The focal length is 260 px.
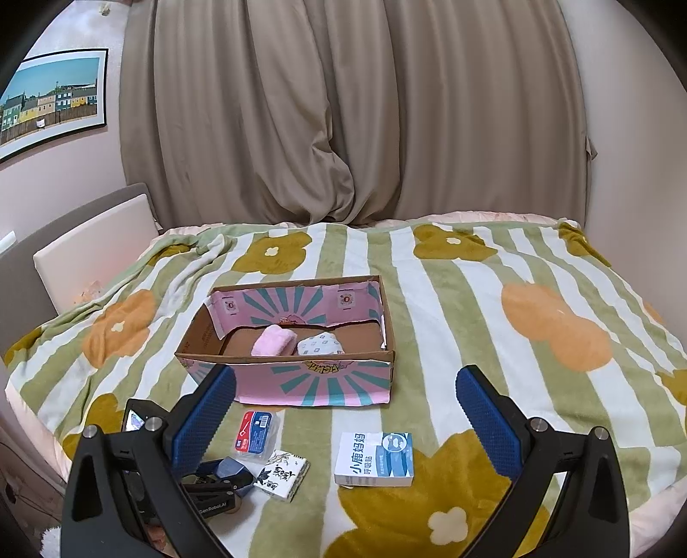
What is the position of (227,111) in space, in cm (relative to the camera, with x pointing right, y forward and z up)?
(-48.8, 83.2, 76.0)

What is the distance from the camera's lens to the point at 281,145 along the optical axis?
0.883m

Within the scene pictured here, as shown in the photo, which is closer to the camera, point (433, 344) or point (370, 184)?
point (433, 344)

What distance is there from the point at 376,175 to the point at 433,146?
0.934 ft

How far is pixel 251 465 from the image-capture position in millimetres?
285

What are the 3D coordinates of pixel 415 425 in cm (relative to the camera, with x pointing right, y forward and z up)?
(9.7, 31.8, -17.9)

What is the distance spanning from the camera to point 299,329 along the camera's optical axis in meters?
0.492

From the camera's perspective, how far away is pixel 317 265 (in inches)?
28.30

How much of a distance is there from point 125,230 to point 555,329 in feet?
4.799

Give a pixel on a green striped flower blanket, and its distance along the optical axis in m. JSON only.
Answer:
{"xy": [494, 301], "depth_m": 0.441}

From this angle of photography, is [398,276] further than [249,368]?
Yes

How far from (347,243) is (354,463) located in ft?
2.202

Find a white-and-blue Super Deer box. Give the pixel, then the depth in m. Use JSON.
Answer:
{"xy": [375, 459], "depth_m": 0.248}

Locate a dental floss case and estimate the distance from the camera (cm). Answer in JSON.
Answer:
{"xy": [256, 434], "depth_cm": 30.5}

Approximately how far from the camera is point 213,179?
3.295ft

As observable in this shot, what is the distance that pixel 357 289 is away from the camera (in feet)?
1.462

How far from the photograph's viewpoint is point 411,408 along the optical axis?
1.127 ft

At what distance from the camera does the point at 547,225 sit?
73.6 centimetres

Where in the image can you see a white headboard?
(95,245)

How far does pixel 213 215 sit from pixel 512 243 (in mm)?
1230

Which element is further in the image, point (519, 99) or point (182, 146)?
point (182, 146)

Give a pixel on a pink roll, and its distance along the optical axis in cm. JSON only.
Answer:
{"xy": [273, 340], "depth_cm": 42.2}
